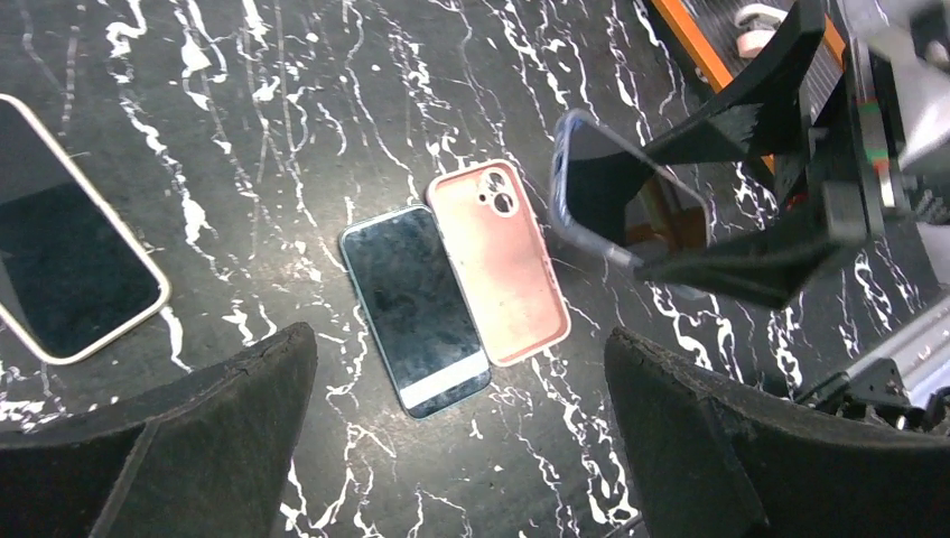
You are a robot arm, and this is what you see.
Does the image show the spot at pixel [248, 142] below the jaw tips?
no
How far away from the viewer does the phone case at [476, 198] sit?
roughly 37.6 cm
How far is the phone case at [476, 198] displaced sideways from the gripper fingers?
right 1.0 cm
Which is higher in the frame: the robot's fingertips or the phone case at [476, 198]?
the phone case at [476, 198]
